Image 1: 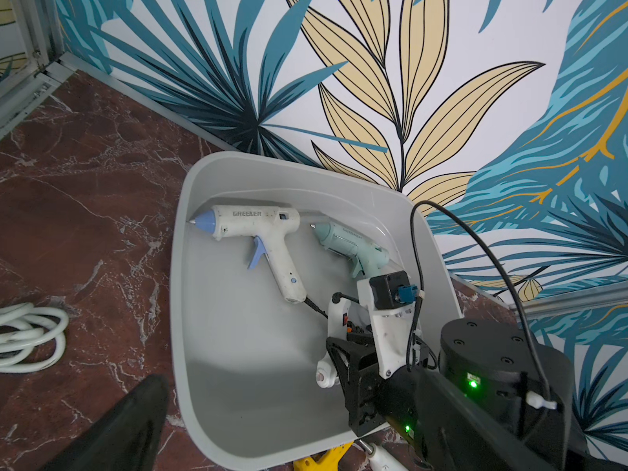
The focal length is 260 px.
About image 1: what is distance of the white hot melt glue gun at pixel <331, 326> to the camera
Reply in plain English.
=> The picture puts the white hot melt glue gun at pixel <331, 326> at a depth of 35.5 centimetres.
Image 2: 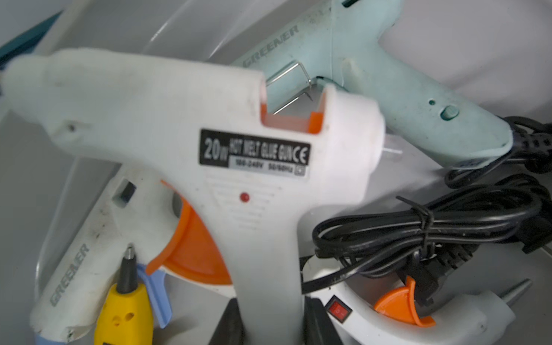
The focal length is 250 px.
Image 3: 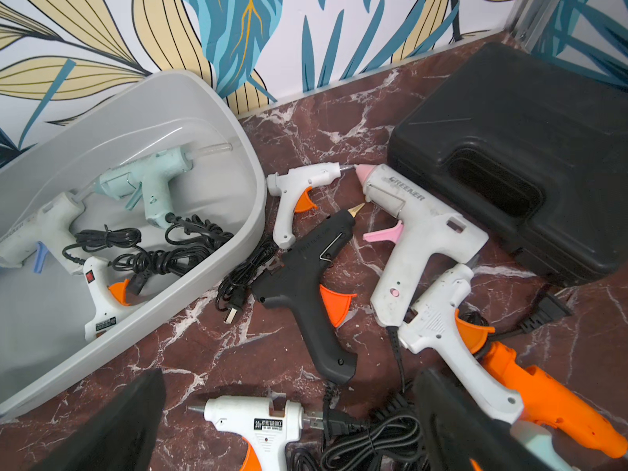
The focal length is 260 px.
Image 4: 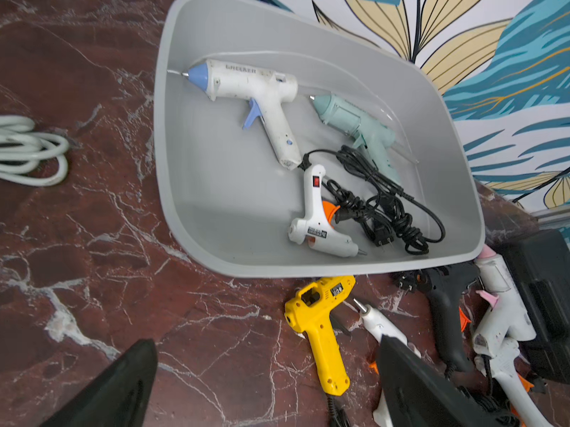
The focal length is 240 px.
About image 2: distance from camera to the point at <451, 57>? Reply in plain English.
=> The camera sees the point at <451, 57> at a depth of 18.9 centimetres.
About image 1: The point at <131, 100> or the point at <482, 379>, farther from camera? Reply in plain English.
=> In terms of distance to the camera, between the point at <131, 100> and the point at <482, 379> the larger belongs to the point at <131, 100>.
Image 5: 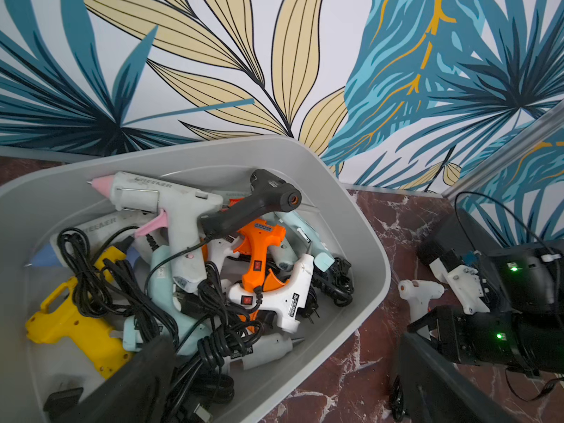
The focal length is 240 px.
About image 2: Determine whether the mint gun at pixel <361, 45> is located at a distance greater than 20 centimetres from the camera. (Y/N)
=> N
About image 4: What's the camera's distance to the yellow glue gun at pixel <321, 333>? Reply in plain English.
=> The camera depth at the yellow glue gun at pixel <321, 333> is 29.1 centimetres.
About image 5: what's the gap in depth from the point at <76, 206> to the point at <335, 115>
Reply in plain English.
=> The camera's distance to the point at <335, 115> is greater than its distance to the point at <76, 206> by 14.5 centimetres.
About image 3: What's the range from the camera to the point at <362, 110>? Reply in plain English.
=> The camera sees the point at <362, 110> at a depth of 42.4 centimetres.
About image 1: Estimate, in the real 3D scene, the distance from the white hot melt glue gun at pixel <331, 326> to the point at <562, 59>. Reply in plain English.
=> In the real scene, the white hot melt glue gun at pixel <331, 326> and the point at <562, 59> are separated by 41.6 centimetres, point to point.
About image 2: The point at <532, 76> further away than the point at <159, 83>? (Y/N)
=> Y
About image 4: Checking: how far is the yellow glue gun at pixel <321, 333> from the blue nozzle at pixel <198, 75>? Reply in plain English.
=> Going straight from the yellow glue gun at pixel <321, 333> to the blue nozzle at pixel <198, 75> covers 34.0 centimetres.
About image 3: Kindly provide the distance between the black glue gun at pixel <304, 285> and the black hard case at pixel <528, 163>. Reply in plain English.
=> The distance separating the black glue gun at pixel <304, 285> and the black hard case at pixel <528, 163> is roughly 25.4 centimetres.
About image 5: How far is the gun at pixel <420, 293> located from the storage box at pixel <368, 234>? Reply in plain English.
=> distance from the gun at pixel <420, 293> to the storage box at pixel <368, 234> is roughly 14.2 centimetres
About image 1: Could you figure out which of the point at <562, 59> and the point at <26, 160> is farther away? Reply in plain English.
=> Of the point at <562, 59> and the point at <26, 160>, the camera is farther from the point at <562, 59>.
